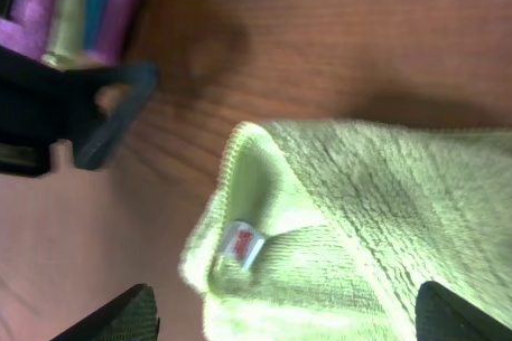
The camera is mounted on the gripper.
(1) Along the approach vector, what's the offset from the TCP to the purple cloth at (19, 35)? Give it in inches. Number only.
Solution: 9.5
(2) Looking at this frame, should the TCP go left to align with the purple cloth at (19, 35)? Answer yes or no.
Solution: Yes
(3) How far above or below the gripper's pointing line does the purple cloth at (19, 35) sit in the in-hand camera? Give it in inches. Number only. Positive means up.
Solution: +2.2
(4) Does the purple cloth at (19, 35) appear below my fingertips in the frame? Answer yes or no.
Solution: No
